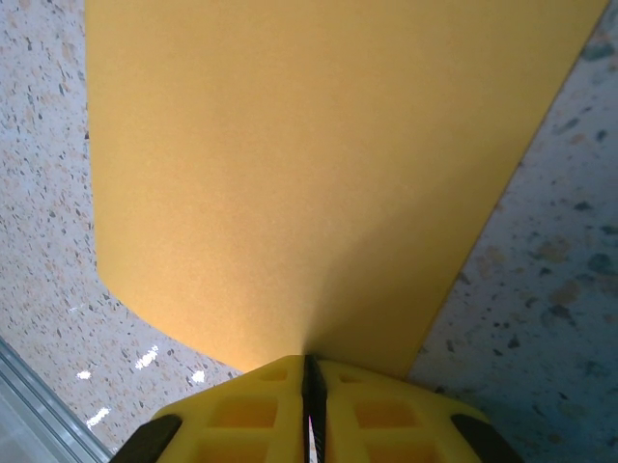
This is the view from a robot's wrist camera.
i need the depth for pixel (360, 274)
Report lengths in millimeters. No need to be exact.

74 mm

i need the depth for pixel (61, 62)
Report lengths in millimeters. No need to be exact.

106 mm

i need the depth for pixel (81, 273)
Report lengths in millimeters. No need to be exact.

146 mm

